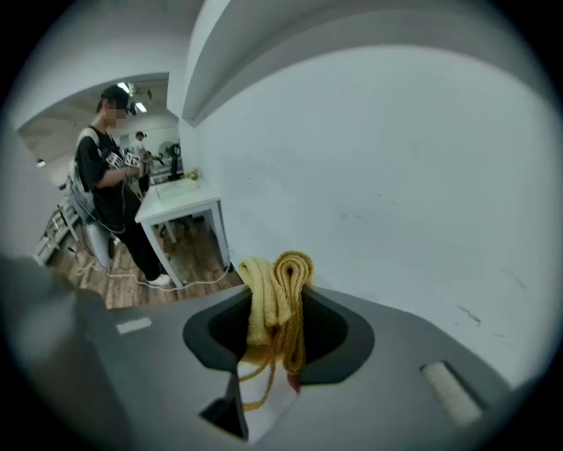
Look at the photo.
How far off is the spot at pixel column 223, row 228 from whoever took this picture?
I'd estimate 108.1 centimeters.
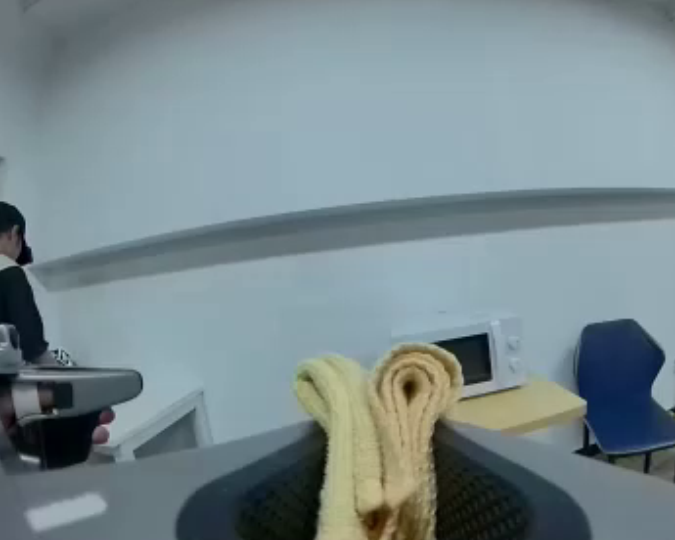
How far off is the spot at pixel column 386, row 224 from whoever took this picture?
I'd estimate 135.5 centimeters.
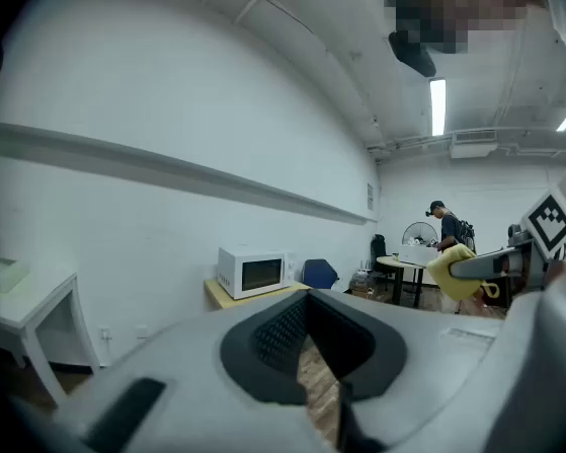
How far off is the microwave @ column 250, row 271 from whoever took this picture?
I'd estimate 85.5 centimeters.
